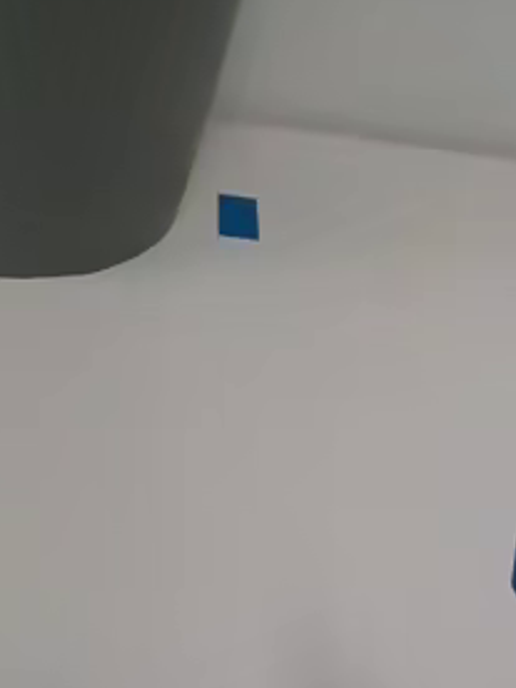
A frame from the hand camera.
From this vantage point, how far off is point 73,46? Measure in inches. 12.7 in
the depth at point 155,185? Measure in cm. 39.2 cm
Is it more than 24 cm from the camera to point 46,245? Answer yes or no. yes
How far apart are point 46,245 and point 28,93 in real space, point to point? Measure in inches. 2.7 in
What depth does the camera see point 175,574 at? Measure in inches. 11.4 in
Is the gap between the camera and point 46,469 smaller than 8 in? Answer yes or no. no
